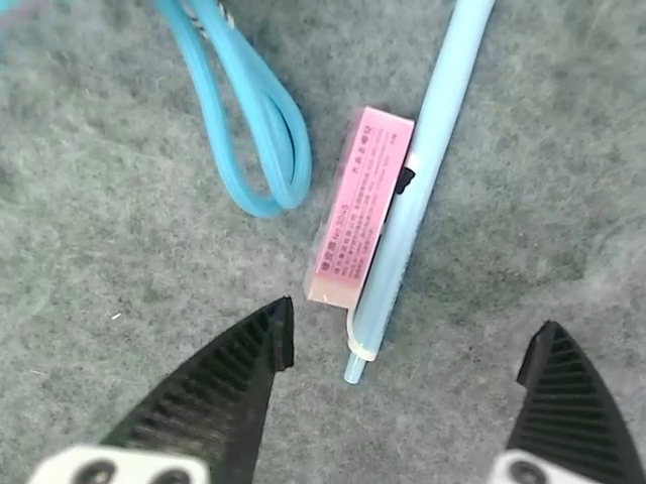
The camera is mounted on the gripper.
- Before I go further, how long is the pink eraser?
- 0.059 m
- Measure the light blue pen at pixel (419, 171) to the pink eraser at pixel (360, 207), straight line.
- 0.021 m
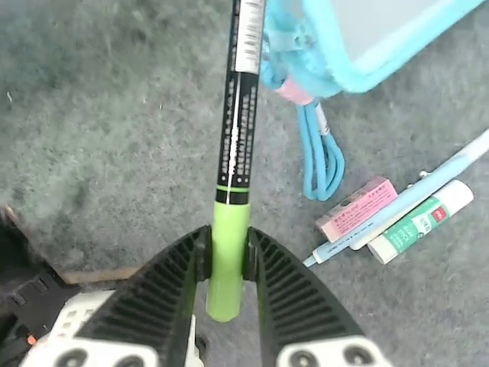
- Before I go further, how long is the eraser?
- 0.061 m
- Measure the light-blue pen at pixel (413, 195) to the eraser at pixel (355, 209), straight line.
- 0.046 m
